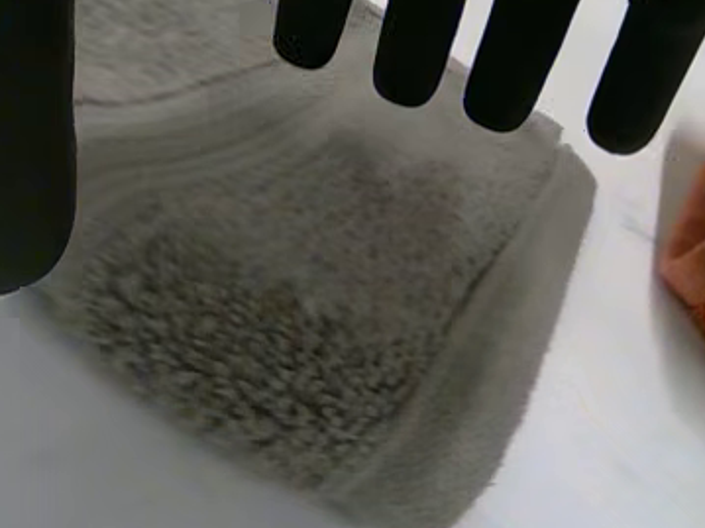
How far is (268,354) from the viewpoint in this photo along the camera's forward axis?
0.162 metres

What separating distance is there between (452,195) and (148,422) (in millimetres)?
128

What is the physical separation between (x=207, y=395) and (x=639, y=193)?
0.710 ft

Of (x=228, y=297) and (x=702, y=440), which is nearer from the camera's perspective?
(x=228, y=297)

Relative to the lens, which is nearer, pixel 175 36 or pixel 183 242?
pixel 183 242

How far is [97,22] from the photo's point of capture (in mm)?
215

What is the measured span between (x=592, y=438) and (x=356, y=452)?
0.069 m

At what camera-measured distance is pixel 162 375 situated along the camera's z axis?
0.146 m

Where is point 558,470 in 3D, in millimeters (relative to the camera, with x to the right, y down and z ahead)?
(47, 47, 180)

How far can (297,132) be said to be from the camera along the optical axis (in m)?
0.221

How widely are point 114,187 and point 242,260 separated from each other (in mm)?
33

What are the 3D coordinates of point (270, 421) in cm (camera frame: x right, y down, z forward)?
(-1.6, 3.1, 15.1)

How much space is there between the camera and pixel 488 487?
166 mm

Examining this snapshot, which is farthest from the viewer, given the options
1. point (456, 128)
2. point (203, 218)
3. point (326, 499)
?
point (456, 128)

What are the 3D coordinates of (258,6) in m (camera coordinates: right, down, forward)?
(-0.032, -0.087, 0.260)

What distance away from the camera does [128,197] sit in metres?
0.173

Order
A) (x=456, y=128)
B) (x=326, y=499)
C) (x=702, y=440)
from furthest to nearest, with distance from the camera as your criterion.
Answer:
(x=456, y=128)
(x=702, y=440)
(x=326, y=499)

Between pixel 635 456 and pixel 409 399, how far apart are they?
6.6 centimetres

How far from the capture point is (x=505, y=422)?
7.13 inches

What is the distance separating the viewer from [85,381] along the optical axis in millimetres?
138

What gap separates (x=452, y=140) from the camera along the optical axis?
0.258 m

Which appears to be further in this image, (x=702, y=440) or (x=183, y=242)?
(x=702, y=440)

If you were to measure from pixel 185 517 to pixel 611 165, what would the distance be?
23.8 centimetres
